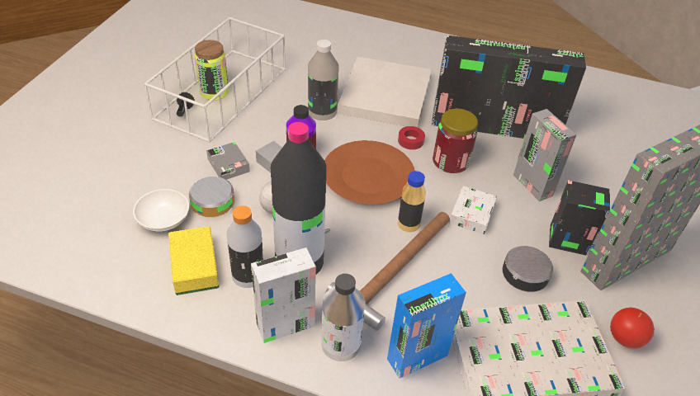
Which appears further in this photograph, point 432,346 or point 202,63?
point 202,63

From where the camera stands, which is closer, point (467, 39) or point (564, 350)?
point (564, 350)

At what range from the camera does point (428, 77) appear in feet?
5.15

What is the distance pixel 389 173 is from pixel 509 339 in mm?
444

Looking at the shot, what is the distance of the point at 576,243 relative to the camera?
4.005 feet

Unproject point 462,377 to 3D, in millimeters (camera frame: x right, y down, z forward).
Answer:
(179, 286, 1042)

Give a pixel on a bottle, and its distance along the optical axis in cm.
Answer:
(243, 246), 106.5 cm

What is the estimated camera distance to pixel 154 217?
1.25m

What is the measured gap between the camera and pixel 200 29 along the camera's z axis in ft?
5.65

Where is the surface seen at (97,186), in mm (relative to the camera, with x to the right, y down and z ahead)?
(-501, -22, 1300)

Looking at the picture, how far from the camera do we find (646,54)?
11.038 feet

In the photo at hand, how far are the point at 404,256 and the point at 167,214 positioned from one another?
1.506 ft

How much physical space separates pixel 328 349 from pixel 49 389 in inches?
53.10

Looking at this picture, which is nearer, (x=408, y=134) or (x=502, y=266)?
(x=502, y=266)

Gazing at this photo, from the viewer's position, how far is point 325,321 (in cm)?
99.6

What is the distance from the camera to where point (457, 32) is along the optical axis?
356.8 centimetres

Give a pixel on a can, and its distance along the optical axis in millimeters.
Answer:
(211, 196), 1248 millimeters

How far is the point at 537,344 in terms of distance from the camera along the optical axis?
1.06 m

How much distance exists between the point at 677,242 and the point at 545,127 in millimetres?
345
